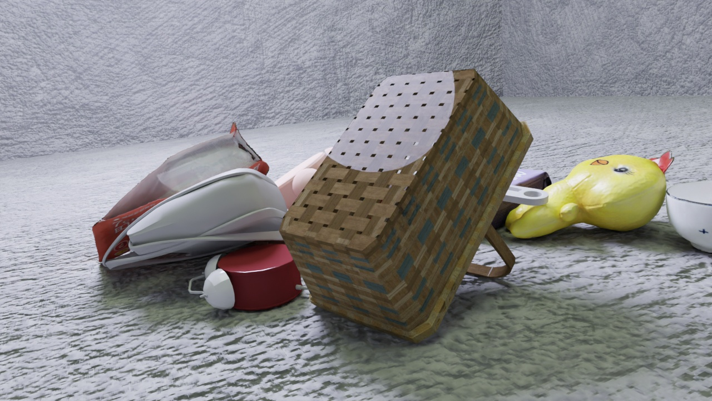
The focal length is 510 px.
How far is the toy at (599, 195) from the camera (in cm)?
63.5
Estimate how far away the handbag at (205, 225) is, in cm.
62.5
